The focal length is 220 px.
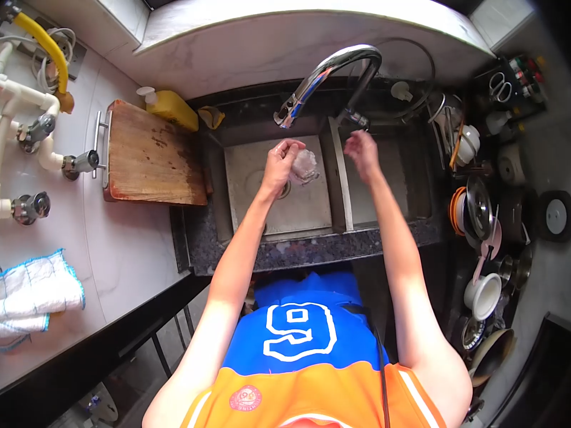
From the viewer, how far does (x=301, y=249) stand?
0.678 m

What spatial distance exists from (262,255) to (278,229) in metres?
0.230

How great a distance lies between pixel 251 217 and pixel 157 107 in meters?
0.397

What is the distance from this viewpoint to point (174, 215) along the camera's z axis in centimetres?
61.5

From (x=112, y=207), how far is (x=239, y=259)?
0.289 meters

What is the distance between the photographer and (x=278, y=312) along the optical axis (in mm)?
395

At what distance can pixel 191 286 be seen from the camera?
0.691 m

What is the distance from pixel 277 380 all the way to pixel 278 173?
352 mm

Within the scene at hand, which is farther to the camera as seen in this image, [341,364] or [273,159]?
[273,159]

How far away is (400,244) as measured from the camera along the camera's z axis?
1.317ft

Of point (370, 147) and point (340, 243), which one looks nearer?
point (370, 147)

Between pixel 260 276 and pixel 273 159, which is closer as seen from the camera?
pixel 273 159

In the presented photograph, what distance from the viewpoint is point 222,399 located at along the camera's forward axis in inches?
7.17

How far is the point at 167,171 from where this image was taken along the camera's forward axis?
0.487 metres

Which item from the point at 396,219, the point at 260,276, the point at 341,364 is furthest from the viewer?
the point at 260,276

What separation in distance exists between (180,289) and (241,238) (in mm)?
381

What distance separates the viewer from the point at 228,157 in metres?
0.879

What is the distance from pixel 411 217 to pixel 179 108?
936 millimetres

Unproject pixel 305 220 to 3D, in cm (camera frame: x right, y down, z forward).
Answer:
(8.0, 2.6, 88.0)

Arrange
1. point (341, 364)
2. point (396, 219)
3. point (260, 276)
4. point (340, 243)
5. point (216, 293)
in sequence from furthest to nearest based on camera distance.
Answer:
point (260, 276) → point (340, 243) → point (396, 219) → point (216, 293) → point (341, 364)

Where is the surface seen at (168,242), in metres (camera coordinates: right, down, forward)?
(-0.342, 0.084, 0.577)

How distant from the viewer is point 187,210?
26.07 inches

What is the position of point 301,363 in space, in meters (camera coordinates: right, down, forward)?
(0.026, 0.201, 0.247)
